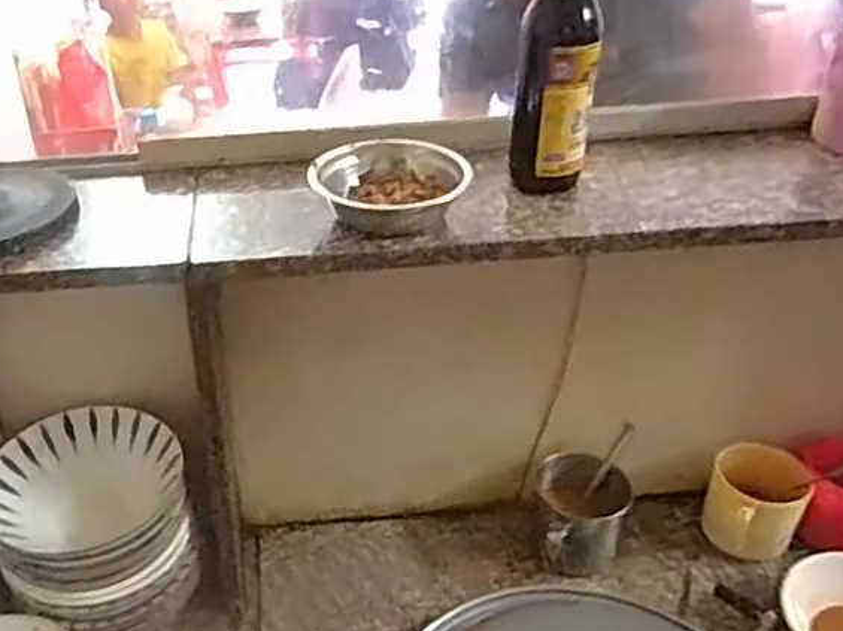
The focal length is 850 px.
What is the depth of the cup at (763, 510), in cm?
92.7
